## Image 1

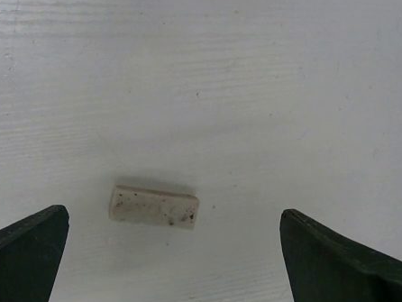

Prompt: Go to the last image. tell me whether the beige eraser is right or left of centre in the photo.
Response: Left.

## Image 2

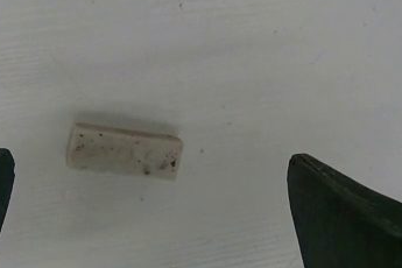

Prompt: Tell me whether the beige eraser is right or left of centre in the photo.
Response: Left.

